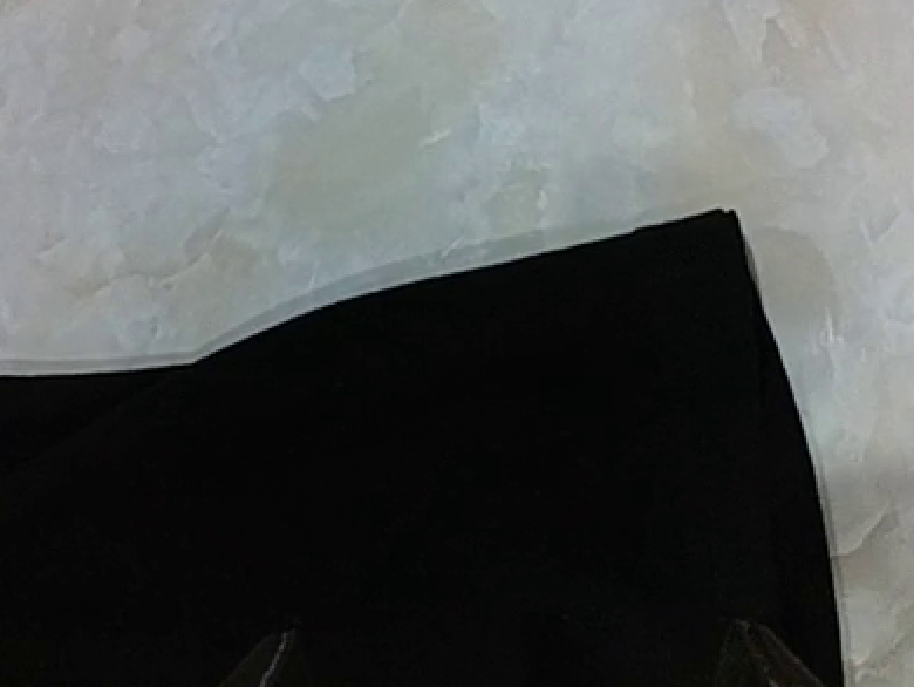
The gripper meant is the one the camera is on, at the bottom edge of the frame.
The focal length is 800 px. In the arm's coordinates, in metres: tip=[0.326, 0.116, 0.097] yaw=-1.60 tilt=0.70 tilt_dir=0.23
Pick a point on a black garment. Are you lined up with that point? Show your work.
Black garment: pixel (509, 486)
Spot straight below the gripper: (592, 574)
Gap right in the picture: about -0.020 m
Gap up in the picture: about 0.021 m
Picture right, in the arm's axes = (cos(yaw), sin(yaw)) = (cos(-1.60), sin(-1.60)) = (-0.029, -1.000)
Picture up, in the arm's axes = (-sin(yaw), cos(yaw)) = (1.000, -0.029)
Move = gap right * picture right + gap up * picture up = -0.020 * (-0.029, -1.000) + 0.021 * (1.000, -0.029) = (0.022, 0.019) m
Target = tip + move = (0.326, 0.116) + (0.022, 0.019) = (0.348, 0.135) m
Distance to move = sqrt(0.022^2 + 0.019^2) = 0.029 m
Lined up (within 0.02 m)? 0.029 >= 0.02, so no
